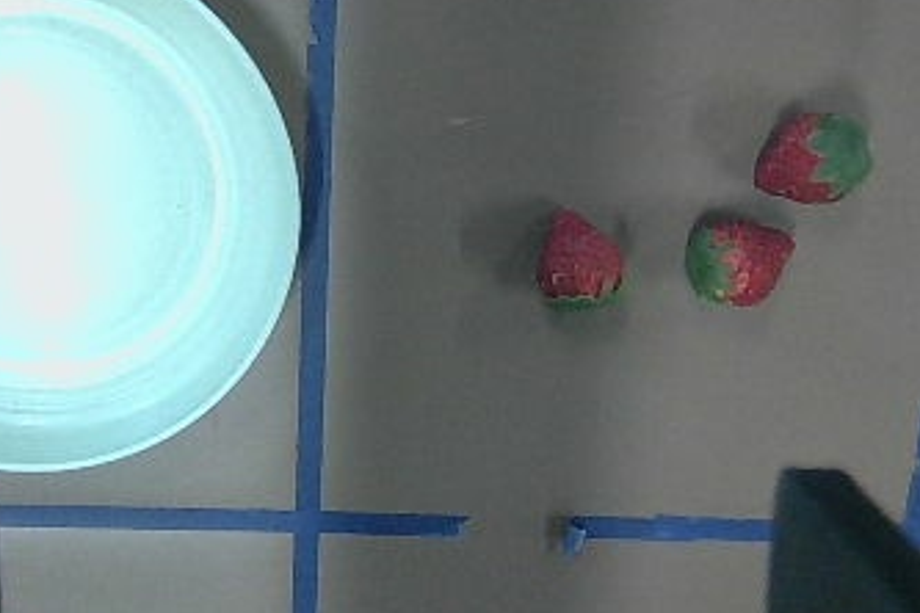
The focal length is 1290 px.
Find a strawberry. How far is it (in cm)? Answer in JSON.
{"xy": [813, 161], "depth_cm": 43.5}
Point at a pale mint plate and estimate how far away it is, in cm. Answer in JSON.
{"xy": [17, 202], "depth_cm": 46.6}
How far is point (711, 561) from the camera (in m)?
0.512
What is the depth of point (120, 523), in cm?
51.1
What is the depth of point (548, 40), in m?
0.454
